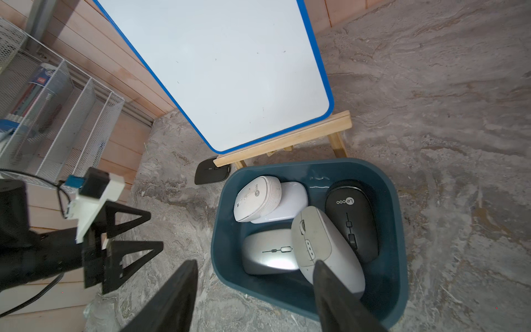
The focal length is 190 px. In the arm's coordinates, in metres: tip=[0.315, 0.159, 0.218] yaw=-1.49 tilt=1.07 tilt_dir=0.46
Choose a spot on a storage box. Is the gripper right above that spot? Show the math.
Storage box: pixel (284, 289)
Where the gripper would land: (343, 270)
Offset right in the picture ≈ -0.073 m
Offset up in the picture ≈ -0.021 m
Picture right, in the arm's axes = (cos(yaw), sin(yaw)) = (cos(-1.49), sin(-1.49)) = (0.081, -0.997)
Picture up, in the arm's axes = (-sin(yaw), cos(yaw)) = (0.997, 0.081)
Move = offset right · picture right + offset up · picture up = -0.073 · (0.081, -0.997) + (-0.021) · (0.997, 0.081) = (-0.027, 0.071) m
New position = tip + move = (0.315, 0.159) + (-0.027, 0.071) = (0.288, 0.230) m
Distance to move = √((-0.027)² + 0.071²) = 0.076 m
Lined up (within 0.02 m)? 0.076 ≥ 0.02, so no
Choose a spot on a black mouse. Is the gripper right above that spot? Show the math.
Black mouse: pixel (347, 205)
Where the gripper would land: (343, 270)
Offset right in the picture ≈ 0.025 m
Offset up in the picture ≈ 0.071 m
Picture right, in the arm's axes = (cos(yaw), sin(yaw)) = (cos(-1.49), sin(-1.49)) = (0.081, -0.997)
Picture up, in the arm's axes = (-sin(yaw), cos(yaw)) = (0.997, 0.081)
Move = offset right · picture right + offset up · picture up = 0.025 · (0.081, -0.997) + 0.071 · (0.997, 0.081) = (0.073, -0.019) m
New position = tip + move = (0.315, 0.159) + (0.073, -0.019) = (0.388, 0.140) m
Distance to move = √(0.073² + (-0.019)²) = 0.075 m
Lined up (within 0.02 m)? 0.075 ≥ 0.02, so no
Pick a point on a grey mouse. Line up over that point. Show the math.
Grey mouse: pixel (268, 255)
Where the gripper would land: (343, 270)
Offset right in the picture ≈ -0.098 m
Offset up in the picture ≈ 0.019 m
Picture right, in the arm's axes = (cos(yaw), sin(yaw)) = (cos(-1.49), sin(-1.49)) = (0.081, -0.997)
Picture up, in the arm's axes = (-sin(yaw), cos(yaw)) = (0.997, 0.081)
Move = offset right · picture right + offset up · picture up = -0.098 · (0.081, -0.997) + 0.019 · (0.997, 0.081) = (0.011, 0.099) m
New position = tip + move = (0.315, 0.159) + (0.011, 0.099) = (0.326, 0.258) m
Distance to move = √(0.011² + 0.099²) = 0.100 m
Lined up already (within 0.02 m)? 0.100 ≥ 0.02, so no
